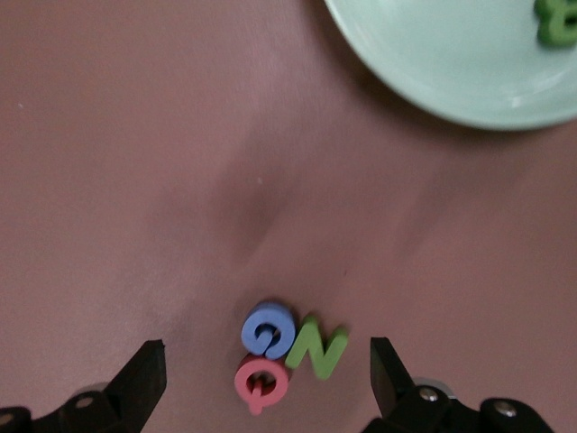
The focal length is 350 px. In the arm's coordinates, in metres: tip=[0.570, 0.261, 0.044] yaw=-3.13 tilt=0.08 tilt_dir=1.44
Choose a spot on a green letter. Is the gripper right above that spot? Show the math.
Green letter: pixel (554, 22)
Where the gripper would land: (271, 308)
Gap right in the image ≈ 0.144 m
Gap up in the image ≈ 0.150 m
Image right, in the arm's axes = (cos(yaw), sin(yaw)) = (cos(-3.13), sin(-3.13)) = (-1.000, -0.012)
Image up, in the arm's axes = (-sin(yaw), cos(yaw)) = (0.012, -1.000)
Move = gap right × image right + gap up × image up = 0.144 × (-1.000, -0.012) + 0.150 × (0.012, -1.000) = (-0.142, -0.152) m
Target = tip + move = (0.570, 0.261) + (-0.142, -0.152) = (0.428, 0.109) m
Length of the move = √((-0.142)² + (-0.152)²) = 0.208 m
Lined up (within 0.02 m)? 0.208 ≥ 0.02, so no
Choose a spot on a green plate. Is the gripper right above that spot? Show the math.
Green plate: pixel (433, 63)
Where the gripper would land: (271, 308)
Gap right in the image ≈ 0.085 m
Gap up in the image ≈ 0.132 m
Image right, in the arm's axes = (cos(yaw), sin(yaw)) = (cos(-3.13), sin(-3.13)) = (-1.000, -0.012)
Image up, in the arm's axes = (-sin(yaw), cos(yaw)) = (0.012, -1.000)
Move = gap right × image right + gap up × image up = 0.085 × (-1.000, -0.012) + 0.132 × (0.012, -1.000) = (-0.083, -0.133) m
Target = tip + move = (0.570, 0.261) + (-0.083, -0.133) = (0.487, 0.128) m
Length of the move = √((-0.083)² + (-0.133)²) = 0.157 m
Lined up (within 0.02 m)? 0.157 ≥ 0.02, so no
